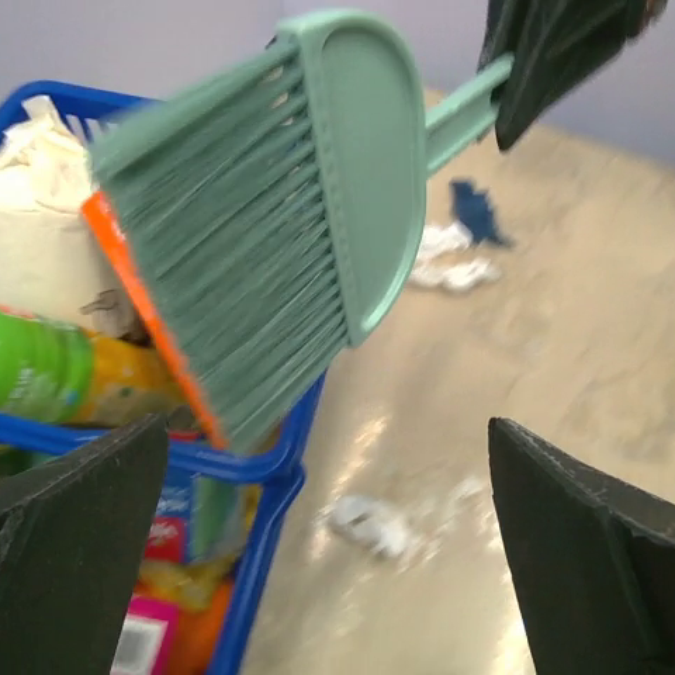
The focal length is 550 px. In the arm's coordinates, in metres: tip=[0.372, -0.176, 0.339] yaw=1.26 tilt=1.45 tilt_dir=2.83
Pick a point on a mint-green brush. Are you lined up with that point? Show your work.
Mint-green brush: pixel (265, 190)
Where the gripper would land if it went straight down: (323, 617)
Gap right in the image: about -0.019 m
Gap up in the image: about 0.057 m
Image right, in the arm's axes = (cos(yaw), sin(yaw)) = (cos(1.26), sin(1.26)) = (0.306, 0.952)
Image up, in the arm's axes = (-sin(yaw), cos(yaw)) = (-0.952, 0.306)
Move = gap right * image right + gap up * image up = -0.019 * (0.306, 0.952) + 0.057 * (-0.952, 0.306) = (-0.060, -0.001) m
New position = tip + move = (0.372, -0.176) + (-0.060, -0.001) = (0.312, -0.177) m
Distance to move = sqrt((-0.060)^2 + (-0.001)^2) = 0.060 m
Lined up (within 0.02 m)? 0.060 >= 0.02, so no
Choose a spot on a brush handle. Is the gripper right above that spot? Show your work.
Brush handle: pixel (464, 116)
Where the gripper would land if it went straight down: (323, 617)
Gap right in the image: about 0.052 m
Gap up in the image: about 0.139 m
Image right, in the arm's axes = (cos(yaw), sin(yaw)) = (cos(1.26), sin(1.26)) = (0.306, 0.952)
Image up, in the arm's axes = (-sin(yaw), cos(yaw)) = (-0.952, 0.306)
Move = gap right * image right + gap up * image up = 0.052 * (0.306, 0.952) + 0.139 * (-0.952, 0.306) = (-0.116, 0.092) m
New position = tip + move = (0.372, -0.176) + (-0.116, 0.092) = (0.256, -0.084) m
Distance to move = sqrt((-0.116)^2 + 0.092^2) = 0.148 m
Lined up (within 0.02 m)? 0.148 >= 0.02, so no
